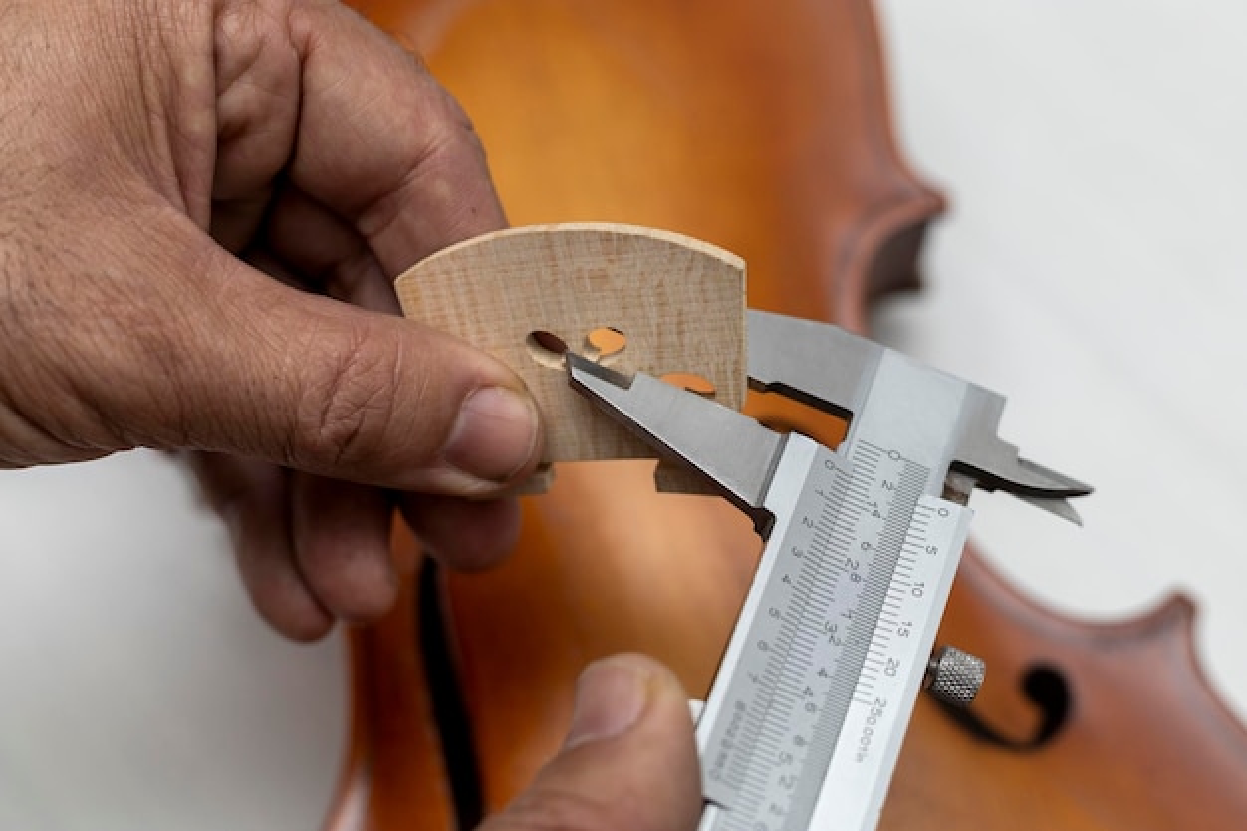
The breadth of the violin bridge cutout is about 2.0 inches.
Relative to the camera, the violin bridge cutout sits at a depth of 10.5 inches.
